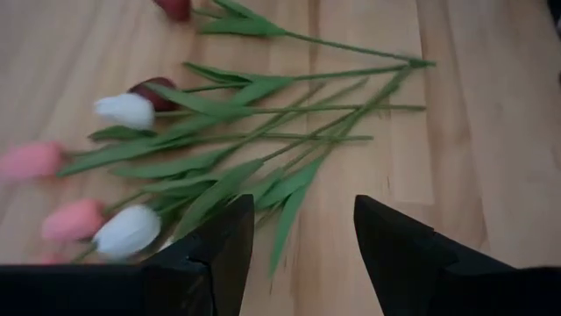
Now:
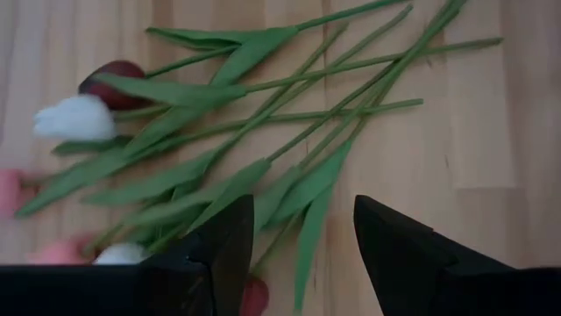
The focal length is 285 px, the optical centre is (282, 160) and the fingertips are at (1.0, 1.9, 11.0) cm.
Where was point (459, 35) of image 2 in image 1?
[399, 100]
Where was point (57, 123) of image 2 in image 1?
[115, 108]
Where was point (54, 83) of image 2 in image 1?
[104, 87]
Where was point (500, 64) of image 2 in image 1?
[425, 123]
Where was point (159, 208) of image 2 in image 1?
[173, 182]
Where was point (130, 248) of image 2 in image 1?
[146, 208]
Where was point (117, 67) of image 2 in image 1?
[162, 81]
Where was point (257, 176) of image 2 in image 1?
[252, 170]
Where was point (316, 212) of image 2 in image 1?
[292, 204]
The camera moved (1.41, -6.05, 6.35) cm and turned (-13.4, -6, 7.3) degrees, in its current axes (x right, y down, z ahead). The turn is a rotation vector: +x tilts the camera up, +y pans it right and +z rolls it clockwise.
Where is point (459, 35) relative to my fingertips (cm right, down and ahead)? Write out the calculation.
Match in image 1: (399, 100)
Lens distortion: small
Corrected for the turn = (399, 100) rotated by (13.4, 6, -7.3) degrees = (434, 1)
Parallax in y = 1 - 35 = -34 px
Pixels from centre = 1 - 160 = -159 px
Depth = (focal length · move down - pixels from centre · move ahead) / parallax = (285 · (-6.05) - (-159) · 6.35) / (-34) = (-1724.25 - (-1009.65)) / (-34) = -714.6 / (-34) = 21.0 cm
Right of the camera ≈ 13.3 cm
Down from the camera ≈ -9.3 cm
Offset = (right, down, depth) - fingertips = (13.3, -9.3, 21.0) - (1.0, 1.9, 11.0) = (12.3, -11.2, 10.0) cm
Between the fingers? no
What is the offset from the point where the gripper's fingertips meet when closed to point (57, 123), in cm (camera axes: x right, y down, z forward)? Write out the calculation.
Match in image 1: (115, 108)
Lens distortion: small
Corrected for the turn = (115, 108) rotated by (13.4, 6, -7.3) degrees = (135, 61)
Parallax in x = 135 - 57 = 78 px
Pixels from centre = 135 - 282 = -147 px
Depth = (focal length · move right - pixels from centre · move ahead) / parallax = (285 · 1.41 - (-147) · 6.35) / 78 = (401.85 - (-933.45)) / 78 = 1335.3 / 78 = 17.1 cm
Right of the camera ≈ -13.7 cm
Down from the camera ≈ -2.3 cm
Offset = (right, down, depth) - fingertips = (-13.7, -2.3, 17.1) - (1.0, 1.9, 11.0) = (-14.7, -4.2, 6.1) cm
Between the fingers? no
